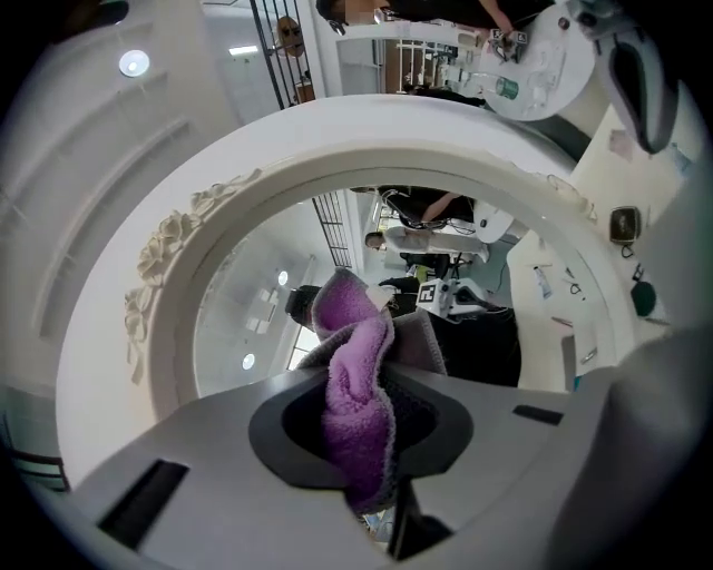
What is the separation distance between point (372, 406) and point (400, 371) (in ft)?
0.091

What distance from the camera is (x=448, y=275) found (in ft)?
10.229

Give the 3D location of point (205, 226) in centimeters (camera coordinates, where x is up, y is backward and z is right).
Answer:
(7.0, -16.8, -19.2)

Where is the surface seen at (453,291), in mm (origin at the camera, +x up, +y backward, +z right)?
(-26, -407, 258)

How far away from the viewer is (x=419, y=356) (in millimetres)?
114

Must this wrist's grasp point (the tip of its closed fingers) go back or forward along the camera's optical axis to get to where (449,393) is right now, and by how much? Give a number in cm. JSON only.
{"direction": "back", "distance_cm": 5.2}

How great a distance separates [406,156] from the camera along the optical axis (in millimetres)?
209

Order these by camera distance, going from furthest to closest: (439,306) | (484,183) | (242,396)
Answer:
(439,306) → (484,183) → (242,396)

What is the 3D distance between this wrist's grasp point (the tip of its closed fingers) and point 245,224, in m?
0.244

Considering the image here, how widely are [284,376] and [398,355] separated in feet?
0.251

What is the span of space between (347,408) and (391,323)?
0.184ft

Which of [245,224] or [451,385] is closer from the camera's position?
[451,385]

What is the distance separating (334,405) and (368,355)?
31mm

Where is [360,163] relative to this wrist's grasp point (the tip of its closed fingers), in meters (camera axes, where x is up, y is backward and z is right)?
(0.229, -0.110, -0.001)

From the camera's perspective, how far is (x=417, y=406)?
6.2 cm

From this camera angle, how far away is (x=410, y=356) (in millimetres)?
114

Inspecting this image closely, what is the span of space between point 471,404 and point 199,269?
282mm

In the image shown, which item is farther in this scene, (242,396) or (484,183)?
(484,183)

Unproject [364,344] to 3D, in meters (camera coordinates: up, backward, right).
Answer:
(-0.036, -0.092, 0.005)

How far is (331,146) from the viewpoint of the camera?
0.216m

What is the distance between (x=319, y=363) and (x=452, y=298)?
1.370ft

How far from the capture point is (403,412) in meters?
0.068

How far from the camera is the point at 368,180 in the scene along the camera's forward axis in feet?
0.809

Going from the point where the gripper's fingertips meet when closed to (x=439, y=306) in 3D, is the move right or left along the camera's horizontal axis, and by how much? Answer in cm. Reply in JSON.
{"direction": "right", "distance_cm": 21.2}

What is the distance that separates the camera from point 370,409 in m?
0.067

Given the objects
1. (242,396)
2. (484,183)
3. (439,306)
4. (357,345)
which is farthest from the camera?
(439,306)

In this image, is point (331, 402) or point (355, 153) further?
point (355, 153)
